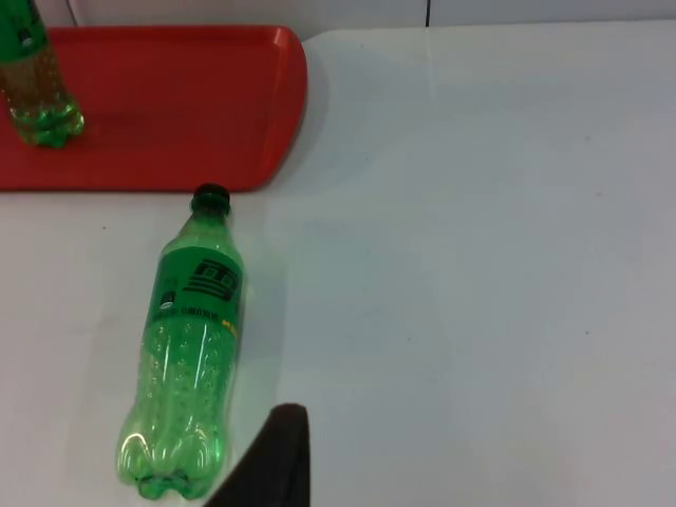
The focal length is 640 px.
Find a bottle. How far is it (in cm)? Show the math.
Location: (172, 444)
Edges: (144, 333), (236, 354)
Apparent size = sqrt((236 - 144)^2 + (354 - 333)^2) = 94 px
Physical size ≈ 6.0 cm
Depth = focal length * physical size / apparent size = 640 * 6.0 / 94 = 40.9 cm
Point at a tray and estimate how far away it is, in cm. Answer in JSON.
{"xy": [188, 106], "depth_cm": 64.9}
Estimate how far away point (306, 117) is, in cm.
64.1
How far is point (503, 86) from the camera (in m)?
0.664
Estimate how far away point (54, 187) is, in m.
0.577
